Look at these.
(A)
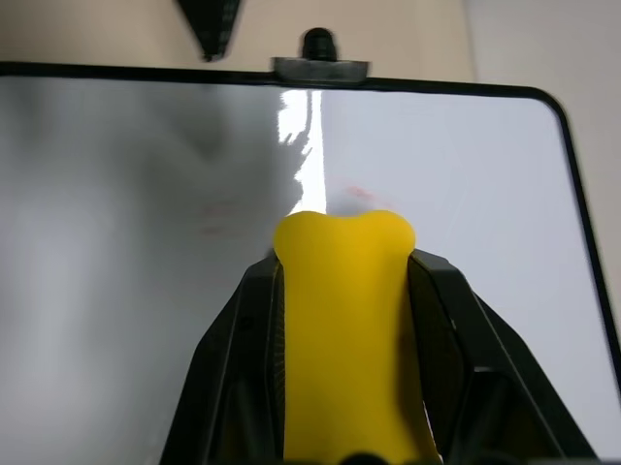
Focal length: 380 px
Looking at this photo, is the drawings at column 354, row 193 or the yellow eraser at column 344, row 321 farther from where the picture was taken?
The drawings
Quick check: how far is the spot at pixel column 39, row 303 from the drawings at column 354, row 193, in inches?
3 inches
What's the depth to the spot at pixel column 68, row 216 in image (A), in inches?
4 inches
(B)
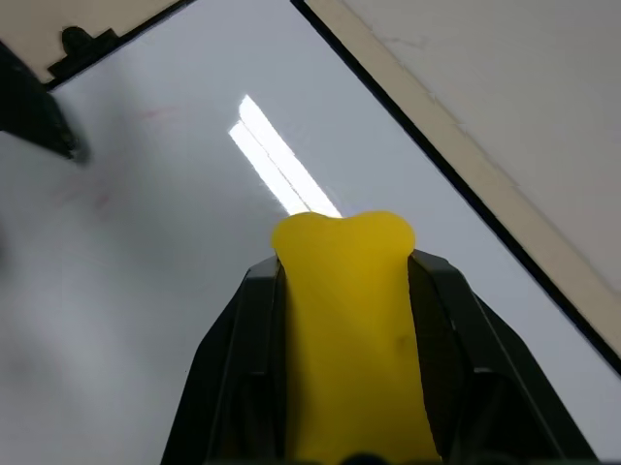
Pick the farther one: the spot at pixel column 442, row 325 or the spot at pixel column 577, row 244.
The spot at pixel column 577, row 244
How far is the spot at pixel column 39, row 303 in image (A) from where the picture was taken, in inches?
4 inches
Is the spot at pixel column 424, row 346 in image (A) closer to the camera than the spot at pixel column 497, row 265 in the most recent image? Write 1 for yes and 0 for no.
1
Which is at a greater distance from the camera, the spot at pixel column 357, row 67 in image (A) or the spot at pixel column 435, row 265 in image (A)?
The spot at pixel column 357, row 67 in image (A)
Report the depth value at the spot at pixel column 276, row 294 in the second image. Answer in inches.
3 inches
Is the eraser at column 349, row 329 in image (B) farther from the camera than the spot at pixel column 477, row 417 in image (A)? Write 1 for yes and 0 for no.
1
